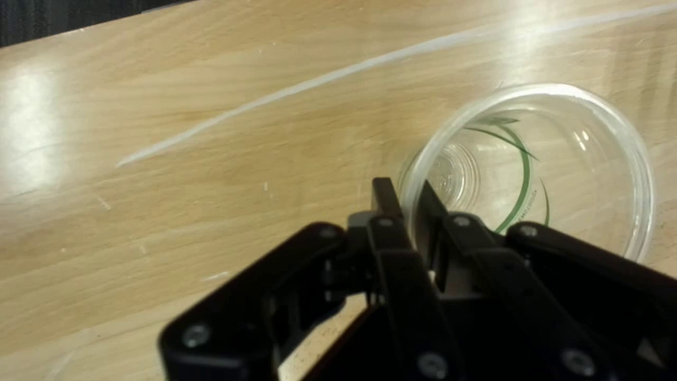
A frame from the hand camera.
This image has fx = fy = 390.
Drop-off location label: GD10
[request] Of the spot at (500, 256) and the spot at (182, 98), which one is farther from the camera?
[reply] The spot at (182, 98)
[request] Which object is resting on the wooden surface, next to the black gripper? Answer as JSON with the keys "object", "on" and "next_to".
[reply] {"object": "clear cup", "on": "wooden surface", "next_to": "black gripper"}
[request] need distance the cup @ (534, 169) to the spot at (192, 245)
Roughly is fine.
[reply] 21 centimeters
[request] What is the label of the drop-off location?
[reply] The drop-off location label is GD10.
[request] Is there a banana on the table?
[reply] No, there is no banana on the table.
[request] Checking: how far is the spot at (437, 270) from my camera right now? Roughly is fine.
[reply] 13 centimeters
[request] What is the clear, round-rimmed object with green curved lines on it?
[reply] A clear plastic cup
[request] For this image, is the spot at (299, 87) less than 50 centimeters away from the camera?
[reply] Yep
